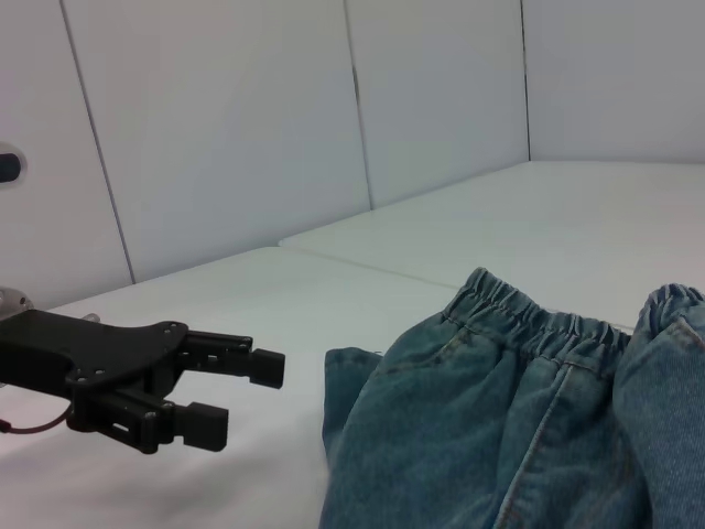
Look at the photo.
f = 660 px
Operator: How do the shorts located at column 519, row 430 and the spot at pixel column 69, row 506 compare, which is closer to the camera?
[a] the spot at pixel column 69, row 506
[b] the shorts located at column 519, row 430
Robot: b
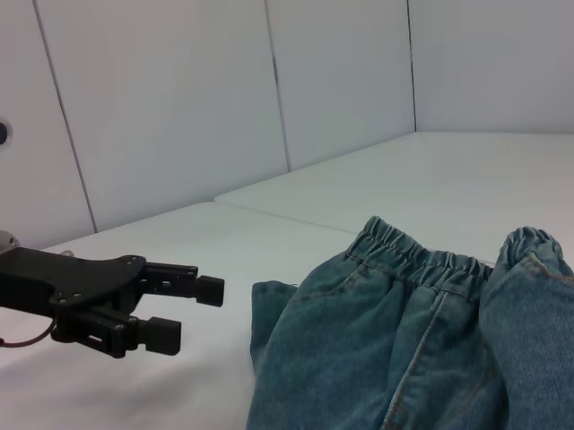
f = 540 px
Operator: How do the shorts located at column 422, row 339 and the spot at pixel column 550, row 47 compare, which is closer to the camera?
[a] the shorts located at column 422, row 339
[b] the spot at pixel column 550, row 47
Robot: a
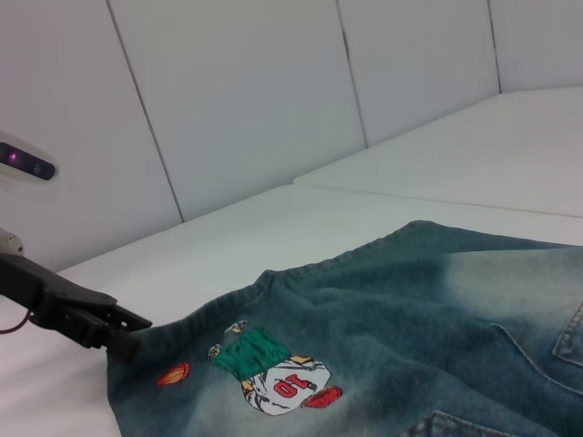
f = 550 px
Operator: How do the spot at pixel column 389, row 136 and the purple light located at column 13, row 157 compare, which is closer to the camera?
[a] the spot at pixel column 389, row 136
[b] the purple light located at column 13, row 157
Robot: b
